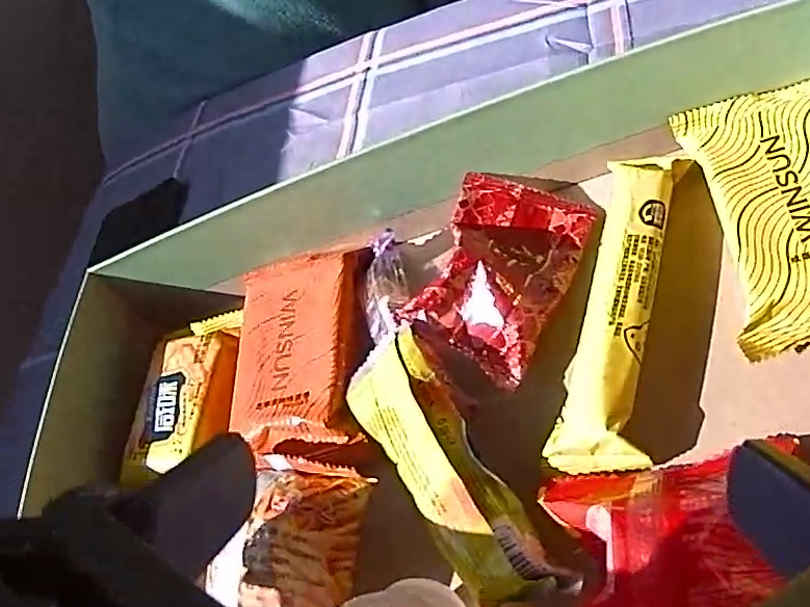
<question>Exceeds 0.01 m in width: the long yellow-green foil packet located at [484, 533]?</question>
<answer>yes</answer>
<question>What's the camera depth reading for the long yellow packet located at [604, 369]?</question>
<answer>~0.25 m</answer>
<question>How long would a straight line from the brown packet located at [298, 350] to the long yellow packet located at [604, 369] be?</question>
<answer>~0.13 m</answer>
